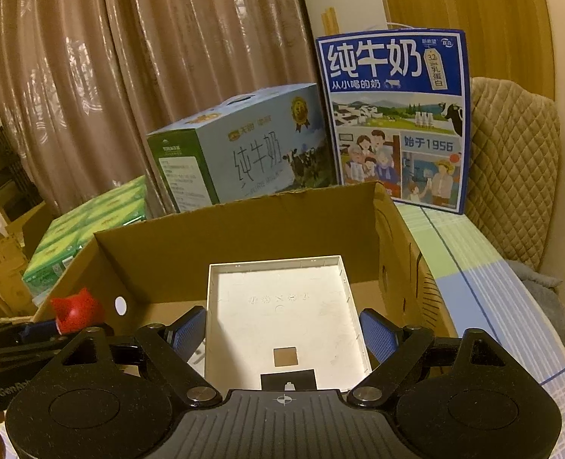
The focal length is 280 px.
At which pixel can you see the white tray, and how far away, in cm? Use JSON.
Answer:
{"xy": [281, 312], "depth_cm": 14.2}

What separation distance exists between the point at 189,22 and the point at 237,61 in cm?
31.2

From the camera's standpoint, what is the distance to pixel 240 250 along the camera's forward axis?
0.966 feet

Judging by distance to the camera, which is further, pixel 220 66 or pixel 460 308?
pixel 220 66

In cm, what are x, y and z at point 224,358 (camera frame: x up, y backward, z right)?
(-6.2, -12.4, -2.8)

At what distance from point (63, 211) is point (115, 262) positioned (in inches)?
62.30

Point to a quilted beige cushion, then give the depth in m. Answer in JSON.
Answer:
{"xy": [512, 164], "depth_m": 0.444}

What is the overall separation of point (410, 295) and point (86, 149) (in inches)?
63.84

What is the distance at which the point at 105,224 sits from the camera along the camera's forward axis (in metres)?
0.39

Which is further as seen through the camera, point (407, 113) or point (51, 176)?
point (51, 176)

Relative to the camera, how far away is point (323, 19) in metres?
0.69

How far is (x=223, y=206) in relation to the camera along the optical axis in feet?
0.87

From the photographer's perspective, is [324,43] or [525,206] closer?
[324,43]

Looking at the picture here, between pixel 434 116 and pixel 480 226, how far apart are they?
31.7 centimetres

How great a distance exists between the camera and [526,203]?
1.560ft

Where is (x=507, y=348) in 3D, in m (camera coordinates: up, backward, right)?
(-0.114, -0.195, 0.223)

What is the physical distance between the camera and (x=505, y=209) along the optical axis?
48.7 centimetres

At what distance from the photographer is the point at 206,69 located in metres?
1.09

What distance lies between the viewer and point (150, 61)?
1023 millimetres
